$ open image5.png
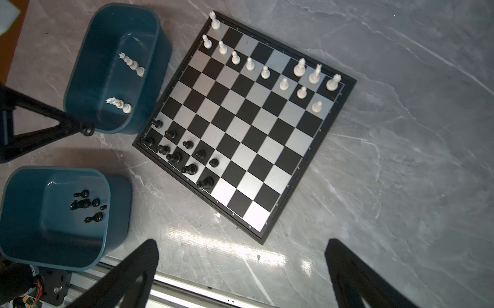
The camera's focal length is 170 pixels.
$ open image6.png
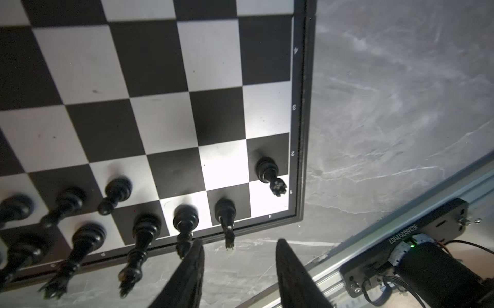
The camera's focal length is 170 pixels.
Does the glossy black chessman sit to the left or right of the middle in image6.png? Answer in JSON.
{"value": "left"}
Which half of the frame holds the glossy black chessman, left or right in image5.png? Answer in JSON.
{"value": "left"}
